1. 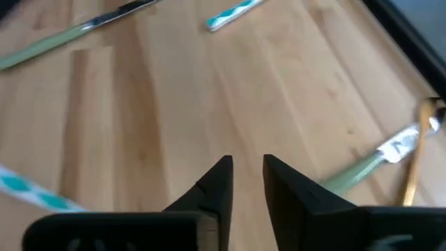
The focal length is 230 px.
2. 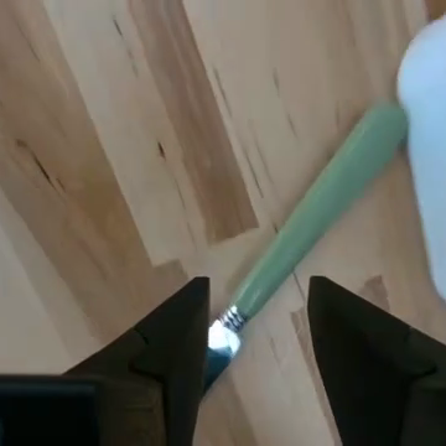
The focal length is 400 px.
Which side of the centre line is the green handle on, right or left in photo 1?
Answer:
right
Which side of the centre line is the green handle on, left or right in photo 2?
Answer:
right
